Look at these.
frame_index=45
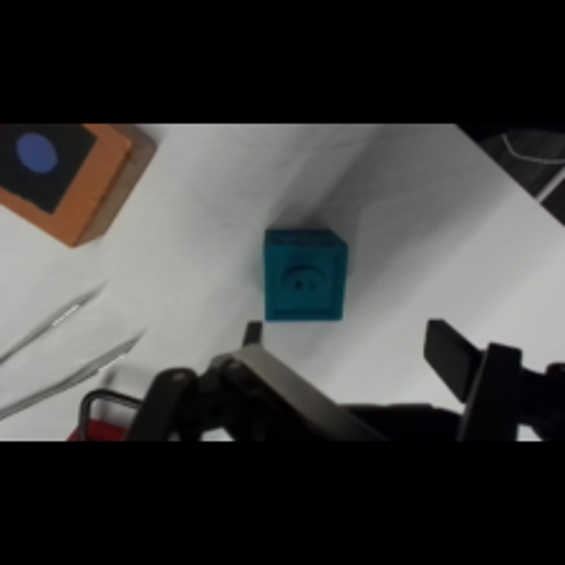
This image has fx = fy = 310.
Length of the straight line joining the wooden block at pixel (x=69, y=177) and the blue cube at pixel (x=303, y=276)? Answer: 16.1cm
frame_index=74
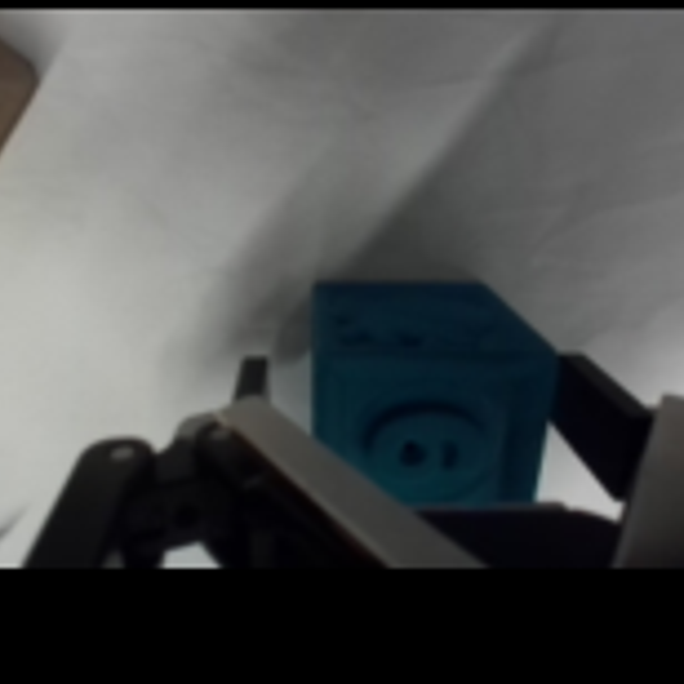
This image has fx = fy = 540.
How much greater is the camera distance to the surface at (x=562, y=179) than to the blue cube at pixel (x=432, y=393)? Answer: 3.2cm
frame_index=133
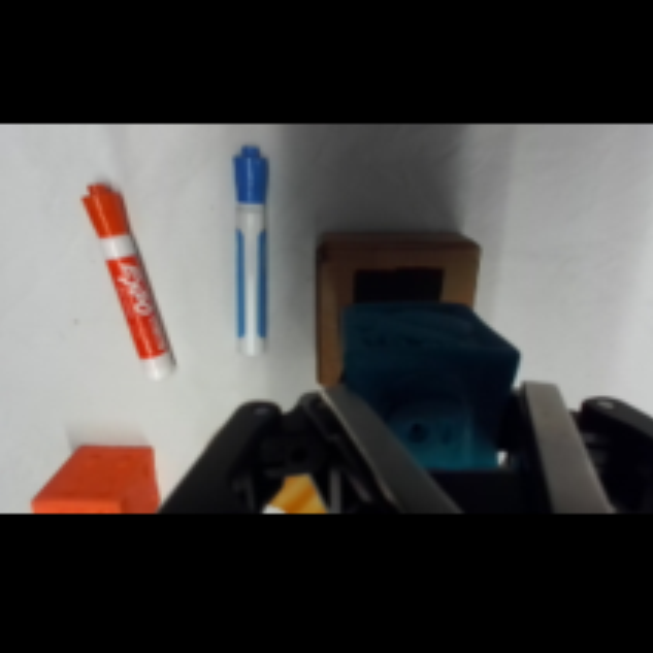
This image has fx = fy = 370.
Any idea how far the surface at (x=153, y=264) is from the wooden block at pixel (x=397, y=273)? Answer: 15.4cm
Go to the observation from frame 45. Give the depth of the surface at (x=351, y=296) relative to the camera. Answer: 27.1cm
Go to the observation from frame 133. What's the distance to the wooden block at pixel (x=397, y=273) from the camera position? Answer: 20.2cm
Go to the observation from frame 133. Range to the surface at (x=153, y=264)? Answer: 24.0cm
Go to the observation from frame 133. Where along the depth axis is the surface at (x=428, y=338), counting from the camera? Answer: 12.8cm
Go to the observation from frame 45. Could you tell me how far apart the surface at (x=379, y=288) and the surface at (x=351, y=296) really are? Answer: 2.5cm
